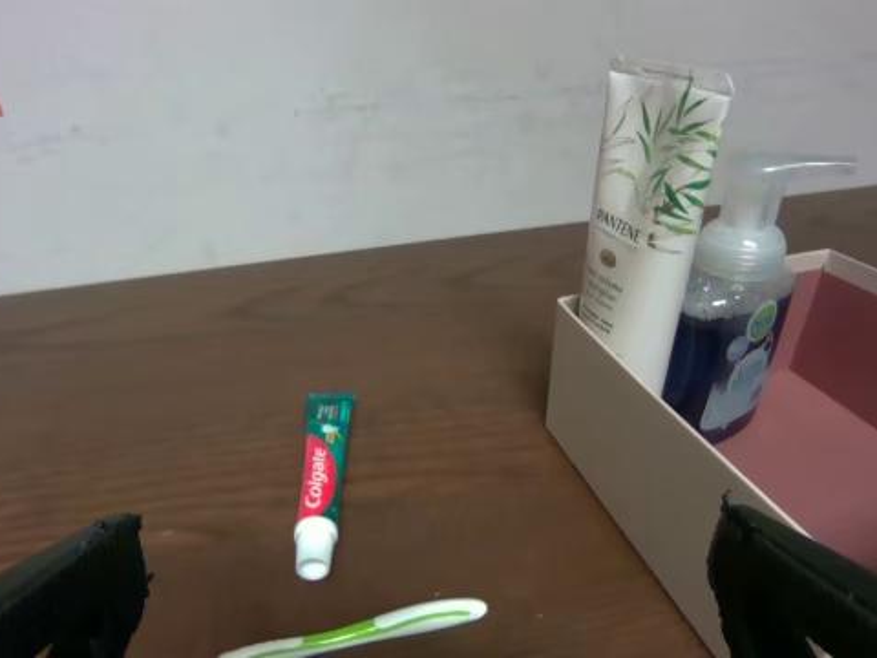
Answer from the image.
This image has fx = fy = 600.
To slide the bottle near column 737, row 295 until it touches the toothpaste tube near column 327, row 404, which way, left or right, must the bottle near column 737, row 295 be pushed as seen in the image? left
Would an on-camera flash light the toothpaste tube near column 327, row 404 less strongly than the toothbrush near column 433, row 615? yes
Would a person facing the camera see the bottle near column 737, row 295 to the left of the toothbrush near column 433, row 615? yes
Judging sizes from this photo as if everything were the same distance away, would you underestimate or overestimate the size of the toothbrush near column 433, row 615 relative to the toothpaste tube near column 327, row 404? overestimate
